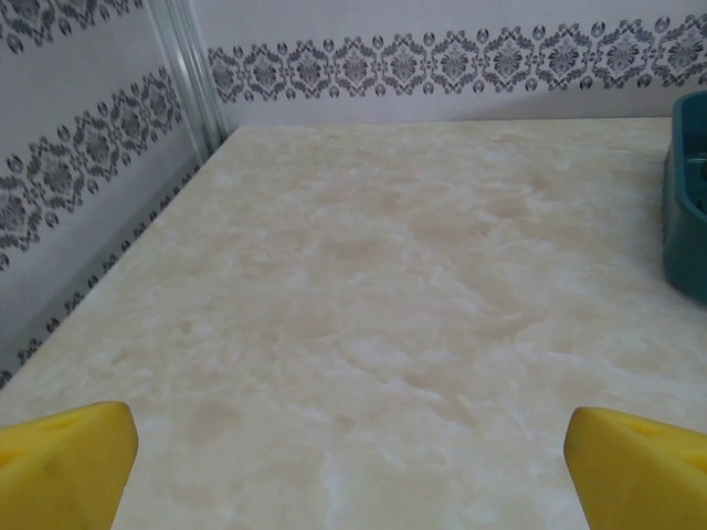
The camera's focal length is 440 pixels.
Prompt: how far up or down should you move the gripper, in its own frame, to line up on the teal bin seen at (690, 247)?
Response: 3.5 cm down

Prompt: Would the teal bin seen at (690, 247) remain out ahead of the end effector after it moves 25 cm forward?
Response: No

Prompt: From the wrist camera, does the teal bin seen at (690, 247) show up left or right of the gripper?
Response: Right

